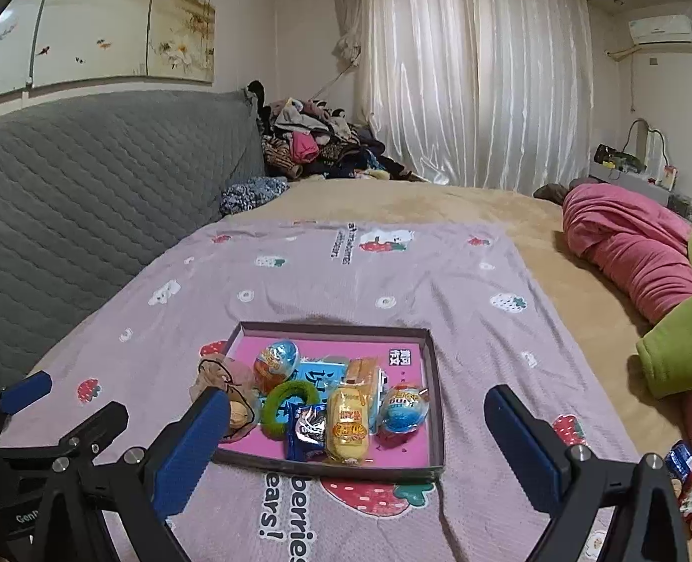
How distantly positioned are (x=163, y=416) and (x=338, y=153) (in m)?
1.753

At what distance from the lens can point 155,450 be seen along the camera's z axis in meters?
0.064

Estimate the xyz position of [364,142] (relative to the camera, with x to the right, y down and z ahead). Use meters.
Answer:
(0.127, -1.008, 2.065)

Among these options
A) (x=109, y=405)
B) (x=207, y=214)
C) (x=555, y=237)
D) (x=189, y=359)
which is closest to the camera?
(x=109, y=405)

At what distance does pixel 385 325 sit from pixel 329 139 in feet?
5.369

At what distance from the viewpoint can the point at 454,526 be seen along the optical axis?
0.212m

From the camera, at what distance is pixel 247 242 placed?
32.61 inches

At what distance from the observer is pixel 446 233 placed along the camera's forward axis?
0.852 m

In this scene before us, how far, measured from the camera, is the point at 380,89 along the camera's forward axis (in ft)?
7.021

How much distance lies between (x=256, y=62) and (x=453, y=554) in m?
2.757

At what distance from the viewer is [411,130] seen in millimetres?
2205

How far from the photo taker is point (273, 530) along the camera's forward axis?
224mm

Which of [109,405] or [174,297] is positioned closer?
[109,405]

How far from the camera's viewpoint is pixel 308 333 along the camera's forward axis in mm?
481

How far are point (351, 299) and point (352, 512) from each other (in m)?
0.377

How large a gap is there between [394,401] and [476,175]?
2.521m

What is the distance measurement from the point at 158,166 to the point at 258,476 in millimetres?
1011

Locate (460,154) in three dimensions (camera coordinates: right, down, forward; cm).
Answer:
(93.4, -106.4, 226.5)

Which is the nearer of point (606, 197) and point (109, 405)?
point (109, 405)

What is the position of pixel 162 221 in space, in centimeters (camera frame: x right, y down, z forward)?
(-62.4, -21.1, 89.6)

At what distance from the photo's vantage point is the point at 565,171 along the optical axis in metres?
2.231

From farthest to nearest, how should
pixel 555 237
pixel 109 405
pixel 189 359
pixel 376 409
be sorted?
pixel 555 237 > pixel 189 359 > pixel 376 409 > pixel 109 405

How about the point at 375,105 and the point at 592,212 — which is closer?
the point at 592,212
